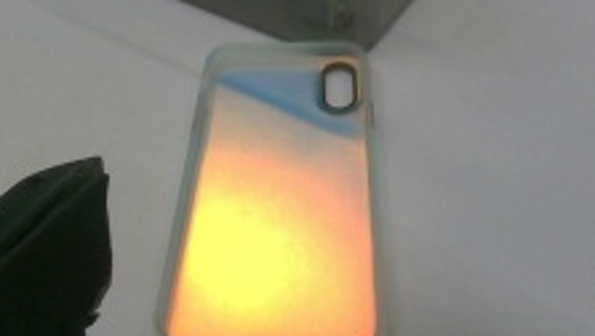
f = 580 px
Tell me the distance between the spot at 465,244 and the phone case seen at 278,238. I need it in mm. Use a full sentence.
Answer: The phone case seen at 278,238 lies at a distance from the spot at 465,244 of about 68 mm.
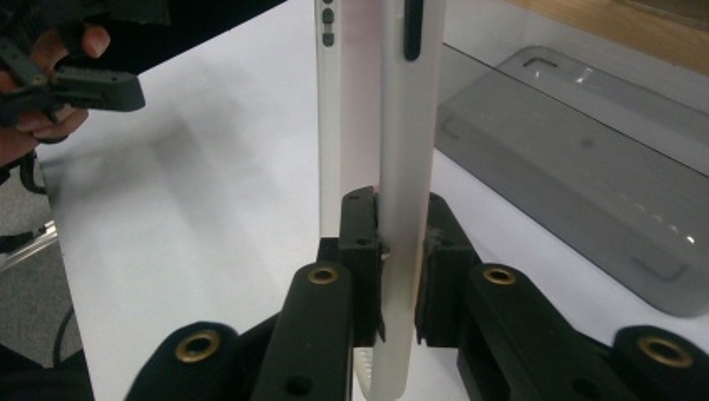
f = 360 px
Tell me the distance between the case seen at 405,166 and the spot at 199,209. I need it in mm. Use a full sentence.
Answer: The spot at 199,209 lies at a distance from the case seen at 405,166 of about 268 mm.
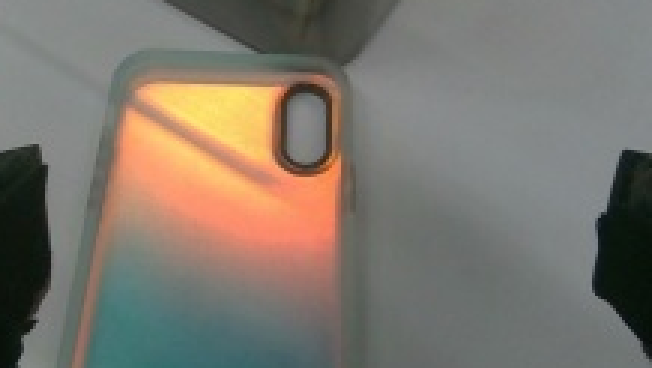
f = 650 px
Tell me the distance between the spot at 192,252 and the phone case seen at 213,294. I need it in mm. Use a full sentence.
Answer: The phone case seen at 213,294 lies at a distance from the spot at 192,252 of about 13 mm.
